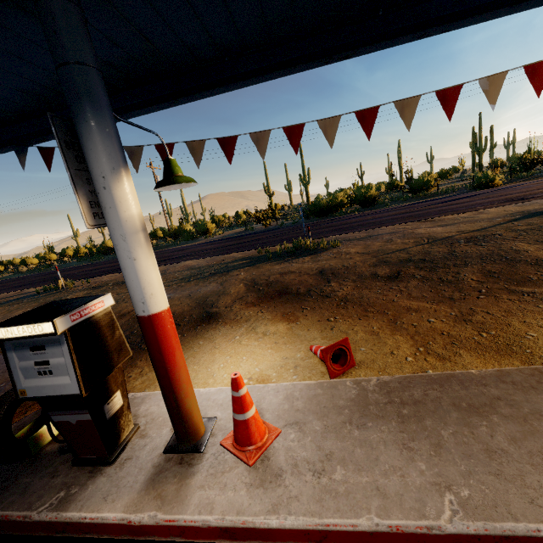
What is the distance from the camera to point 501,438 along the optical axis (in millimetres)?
2133

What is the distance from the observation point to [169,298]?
8156 mm

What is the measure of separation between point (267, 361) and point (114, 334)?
85.5 inches

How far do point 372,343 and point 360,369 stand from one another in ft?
2.04

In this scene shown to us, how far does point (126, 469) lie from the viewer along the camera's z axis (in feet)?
8.16

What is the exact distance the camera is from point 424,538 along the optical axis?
66.9 inches

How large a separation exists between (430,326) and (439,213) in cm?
1027

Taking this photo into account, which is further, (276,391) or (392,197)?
(392,197)

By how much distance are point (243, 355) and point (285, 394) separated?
4.66ft

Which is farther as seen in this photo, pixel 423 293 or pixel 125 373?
pixel 423 293

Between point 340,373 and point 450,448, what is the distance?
1453 mm

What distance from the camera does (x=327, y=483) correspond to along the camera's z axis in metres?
2.04

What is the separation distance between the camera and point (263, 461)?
231cm

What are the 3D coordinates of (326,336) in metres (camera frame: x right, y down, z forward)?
(0.89, 1.06, 4.42)

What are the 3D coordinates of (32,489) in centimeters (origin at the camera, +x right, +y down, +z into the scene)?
(-217, 198, 247)

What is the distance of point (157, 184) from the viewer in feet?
9.77

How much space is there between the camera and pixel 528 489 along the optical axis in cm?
177

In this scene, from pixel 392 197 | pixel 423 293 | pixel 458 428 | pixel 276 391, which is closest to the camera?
pixel 458 428

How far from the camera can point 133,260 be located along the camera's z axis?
85.3 inches

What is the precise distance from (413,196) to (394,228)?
536 inches

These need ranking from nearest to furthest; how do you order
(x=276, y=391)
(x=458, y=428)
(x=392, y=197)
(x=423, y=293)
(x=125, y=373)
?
(x=458, y=428), (x=276, y=391), (x=125, y=373), (x=423, y=293), (x=392, y=197)

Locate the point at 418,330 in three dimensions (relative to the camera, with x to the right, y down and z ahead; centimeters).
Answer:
(222, 89, 410)
